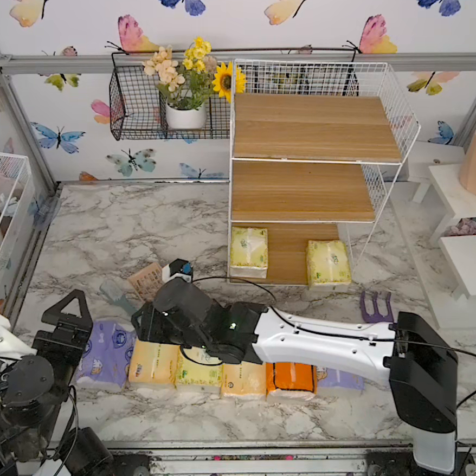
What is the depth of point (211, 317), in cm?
60.5
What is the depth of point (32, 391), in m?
0.43
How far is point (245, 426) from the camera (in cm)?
81.1
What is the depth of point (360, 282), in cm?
101.6
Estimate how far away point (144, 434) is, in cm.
80.2
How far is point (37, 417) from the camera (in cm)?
45.1
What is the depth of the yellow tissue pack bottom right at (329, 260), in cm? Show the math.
Edge pixels: (329, 239), (329, 282)
Actual size ≈ 11.0 cm
Apparent size = 282 - 239 = 43 px
Focal length ≈ 410 px
Depth = focal length · actual size / apparent size = 410 · 11.0 / 43 = 104.9 cm
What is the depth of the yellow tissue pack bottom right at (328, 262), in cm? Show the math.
Edge pixels: (306, 262), (351, 262)
Actual size ≈ 10.6 cm
Apparent size = 351 - 306 = 45 px
Depth = focal length · actual size / apparent size = 410 · 10.6 / 45 = 96.6 cm
